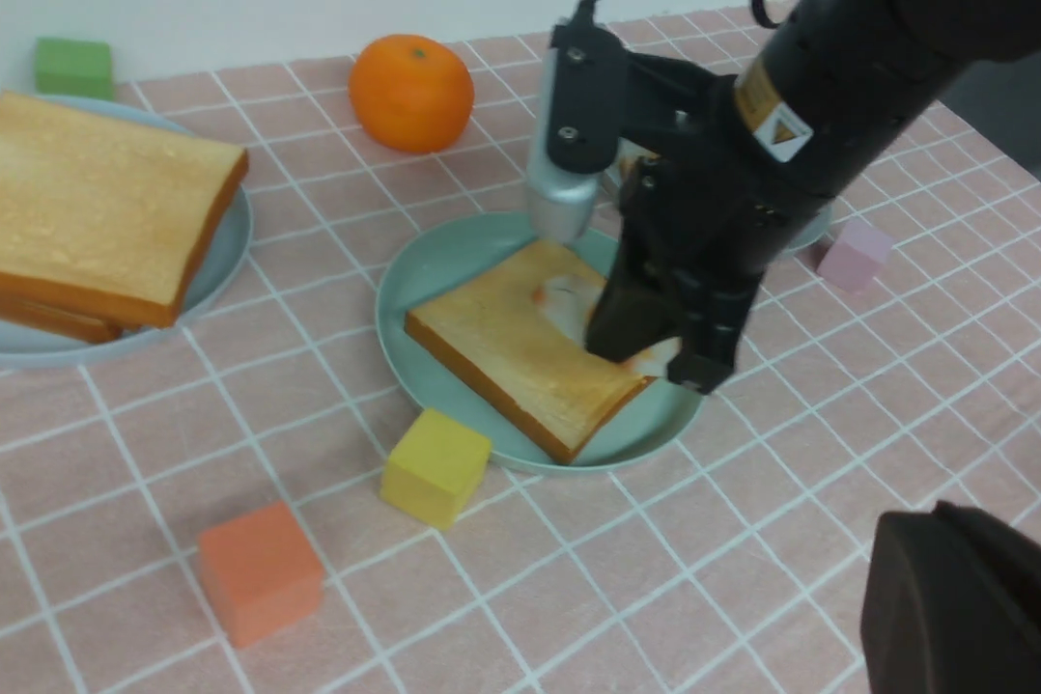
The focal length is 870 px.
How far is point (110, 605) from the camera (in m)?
0.35
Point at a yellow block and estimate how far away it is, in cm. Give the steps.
Location: (439, 456)
Endpoints: (410, 514), (459, 424)
Apparent size = √((459 − 410)² + (514 − 424)²) = 102 px
Actual size ≈ 5.0 cm
Distance from the camera = focal length × actual size / apparent size = 870 × 5.0 / 102 = 42.6 cm
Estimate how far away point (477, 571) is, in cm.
42.0
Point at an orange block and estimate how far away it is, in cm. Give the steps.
Location: (264, 571)
Endpoints: (234, 520), (287, 625)
Apparent size = √((287 − 234)² + (625 − 520)²) = 118 px
Actual size ≈ 5.0 cm
Distance from the camera = focal length × actual size / apparent size = 870 × 5.0 / 118 = 36.9 cm
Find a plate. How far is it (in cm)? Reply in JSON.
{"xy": [11, 345], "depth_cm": 39.3}
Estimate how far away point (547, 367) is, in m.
0.47
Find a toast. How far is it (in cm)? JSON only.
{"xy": [100, 190], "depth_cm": 41.9}
